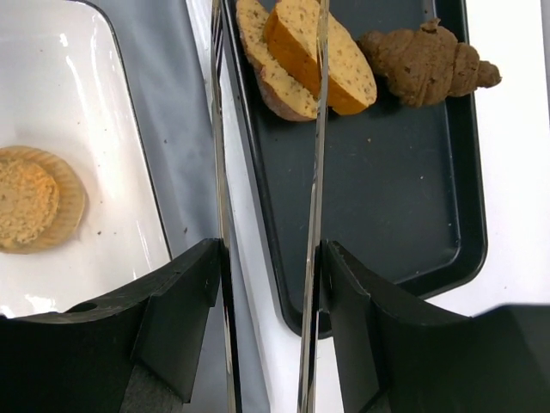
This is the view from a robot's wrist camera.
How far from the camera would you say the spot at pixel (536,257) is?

about 0.425 m

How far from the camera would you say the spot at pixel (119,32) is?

about 0.241 m

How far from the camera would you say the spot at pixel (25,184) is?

about 0.198 m

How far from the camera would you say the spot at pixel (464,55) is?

about 0.281 m

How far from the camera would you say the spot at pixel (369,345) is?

about 0.071 m

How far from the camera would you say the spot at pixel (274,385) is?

about 0.315 m

